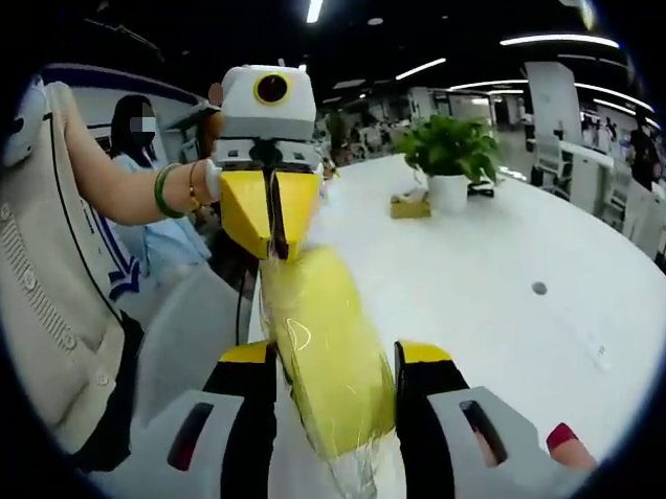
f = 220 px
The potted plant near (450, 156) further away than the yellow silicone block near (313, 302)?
yes
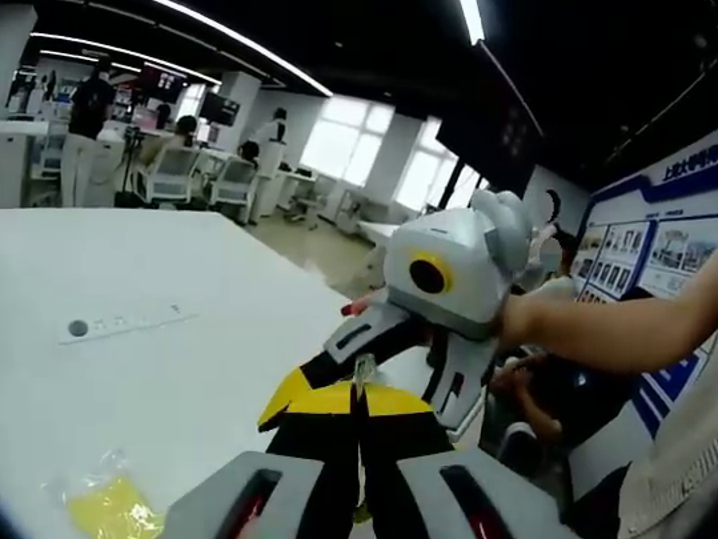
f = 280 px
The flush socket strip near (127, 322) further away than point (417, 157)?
no
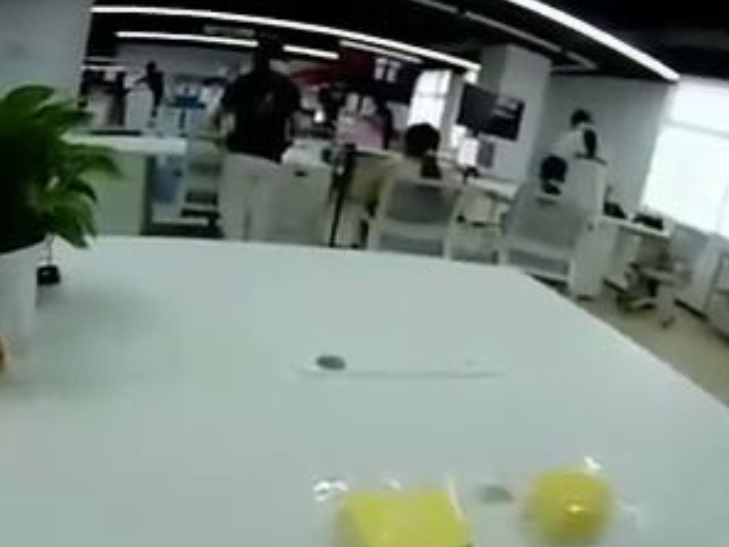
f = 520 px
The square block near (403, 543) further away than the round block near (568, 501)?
no
